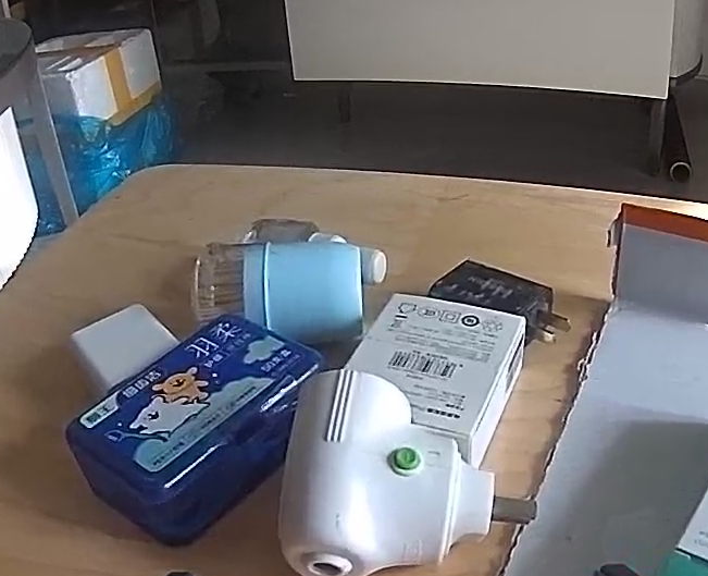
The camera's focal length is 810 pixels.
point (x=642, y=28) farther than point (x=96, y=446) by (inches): 32.7
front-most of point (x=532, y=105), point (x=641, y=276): point (x=641, y=276)
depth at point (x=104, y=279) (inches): 17.3
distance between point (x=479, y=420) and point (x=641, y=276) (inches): 5.1
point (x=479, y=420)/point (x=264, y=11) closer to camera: point (x=479, y=420)
